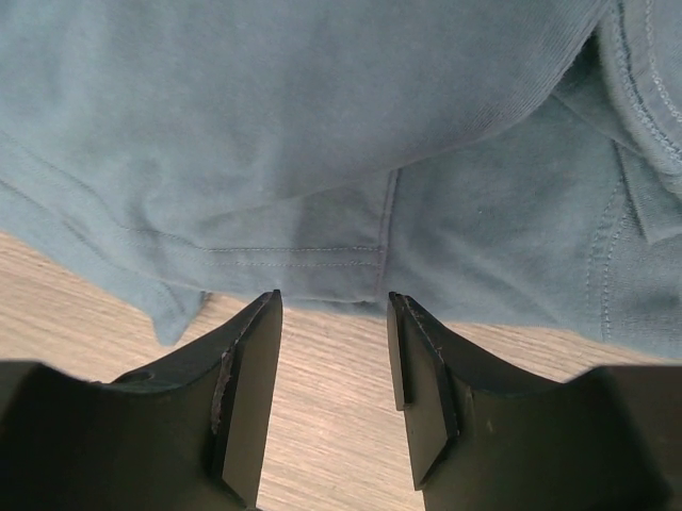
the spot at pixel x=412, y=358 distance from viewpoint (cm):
11.0
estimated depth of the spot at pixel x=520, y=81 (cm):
9.8
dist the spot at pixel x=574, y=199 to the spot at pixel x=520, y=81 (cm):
6.5
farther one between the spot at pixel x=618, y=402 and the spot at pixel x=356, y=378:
spot at pixel x=356, y=378
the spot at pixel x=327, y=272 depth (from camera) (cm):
16.9
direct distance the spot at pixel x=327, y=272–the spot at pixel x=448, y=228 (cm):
5.0
